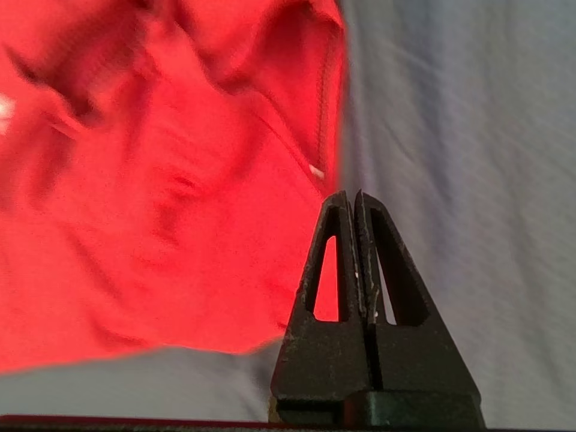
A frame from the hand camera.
Give an estimate of the distance between the point at x=179, y=89 and the point at x=407, y=135.
(A) 60 mm
(B) 121 mm
B
Are the camera and the point at x=38, y=275 separated by more than 200 mm?
(A) No
(B) Yes
B
The point at x=416, y=290 or the point at x=357, y=121: which one is farther away from the camera?
(A) the point at x=357, y=121
(B) the point at x=416, y=290
A
